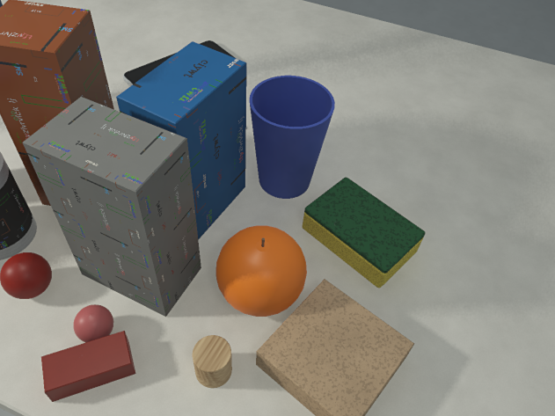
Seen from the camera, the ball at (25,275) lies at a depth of 43.5 cm.
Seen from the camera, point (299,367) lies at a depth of 40.4 cm.
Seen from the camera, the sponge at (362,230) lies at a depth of 49.5 cm.
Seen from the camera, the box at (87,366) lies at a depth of 40.1 cm.
